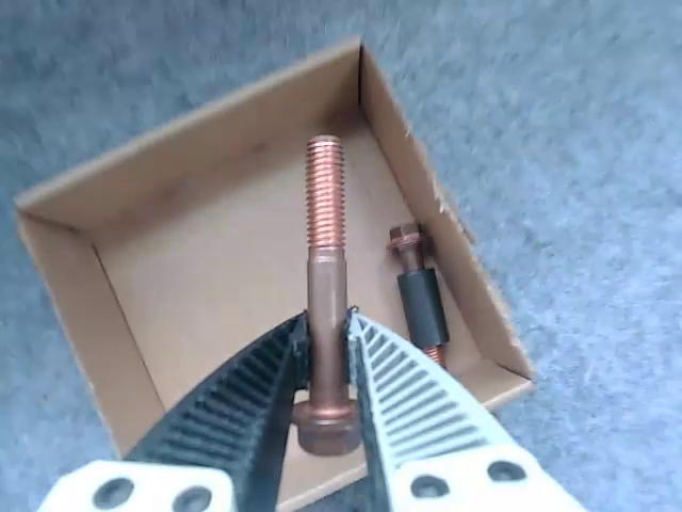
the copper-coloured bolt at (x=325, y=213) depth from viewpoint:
11.9 cm.
